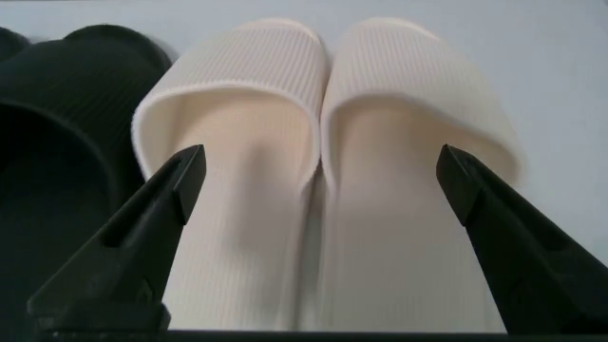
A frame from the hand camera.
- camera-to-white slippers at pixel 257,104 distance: 0.201 metres
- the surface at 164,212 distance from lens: 0.089 metres
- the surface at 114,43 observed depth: 0.212 metres
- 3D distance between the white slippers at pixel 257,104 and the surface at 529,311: 0.170 metres
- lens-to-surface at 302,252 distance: 0.175 metres
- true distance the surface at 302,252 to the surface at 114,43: 0.191 metres
